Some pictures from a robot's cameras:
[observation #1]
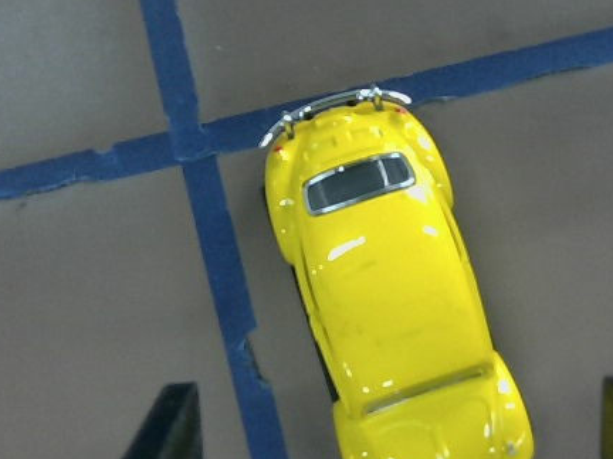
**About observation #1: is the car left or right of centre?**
right

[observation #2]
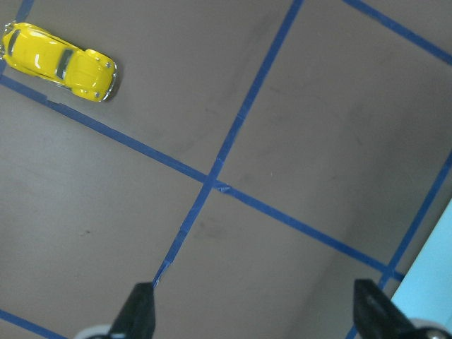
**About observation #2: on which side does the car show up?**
left

